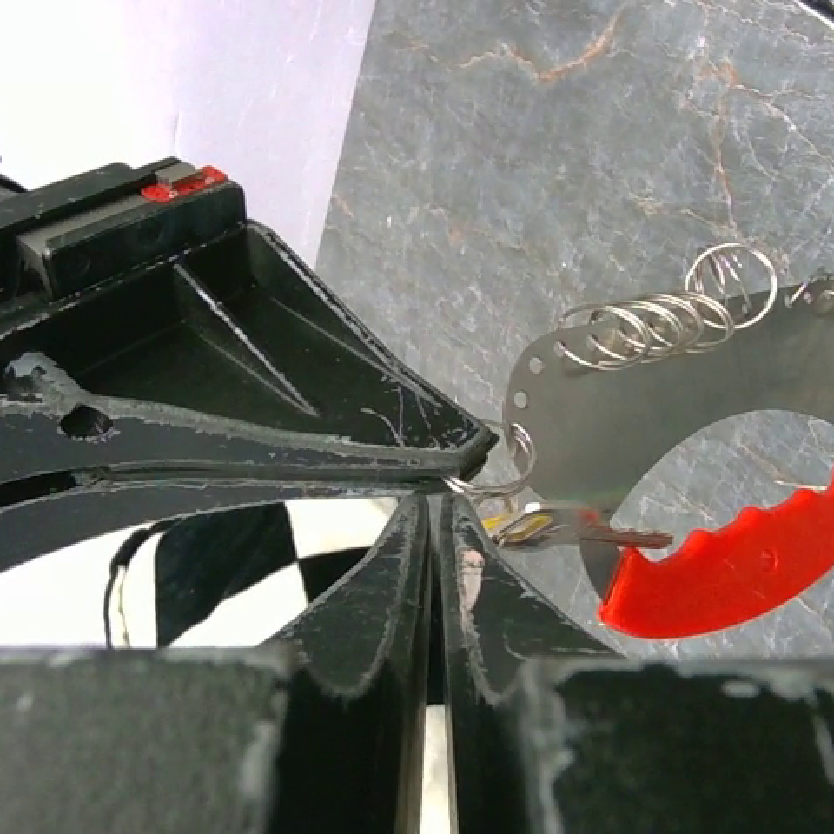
From the camera's view, which side of the red tag at (x=739, y=565) should I push, left or right, to slide it toward the brass key at (x=556, y=525)?
right

Which answer, right or left, is the true side of the gripper where the red tag at (x=739, y=565) sits in the camera view?
right

